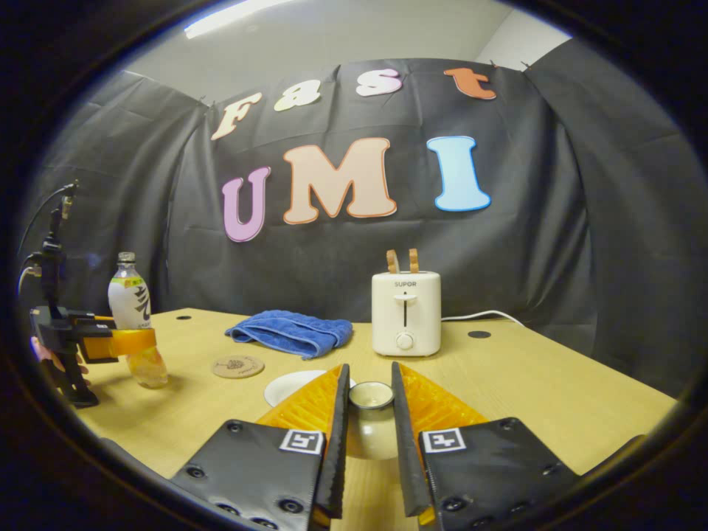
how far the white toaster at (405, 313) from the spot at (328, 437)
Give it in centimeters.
34.9 cm
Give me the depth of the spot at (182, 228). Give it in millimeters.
893 mm
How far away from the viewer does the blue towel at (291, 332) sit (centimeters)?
47.0 cm
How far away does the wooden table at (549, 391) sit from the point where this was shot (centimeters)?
17.9 cm
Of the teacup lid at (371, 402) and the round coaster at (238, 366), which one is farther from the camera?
The round coaster
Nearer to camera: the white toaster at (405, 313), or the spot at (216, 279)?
The white toaster at (405, 313)
